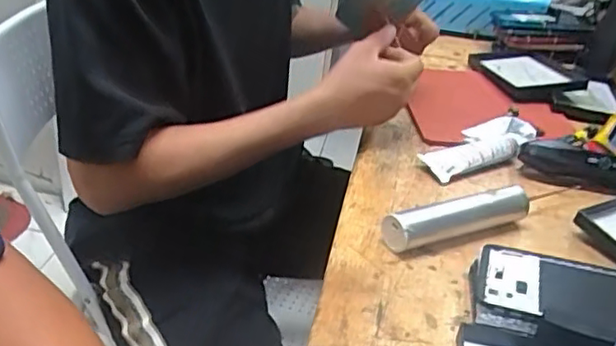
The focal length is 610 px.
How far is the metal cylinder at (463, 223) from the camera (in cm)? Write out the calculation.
Edge pixels: (381, 238), (529, 198)
Real size: about 13.7 cm
Size in the image = sqrt((529 - 381)^2 + (238 - 198)^2) = 153 px
Distance from the camera = focal length * real size / size in the image = 610 * 13.7 / 153 = 54.6 cm
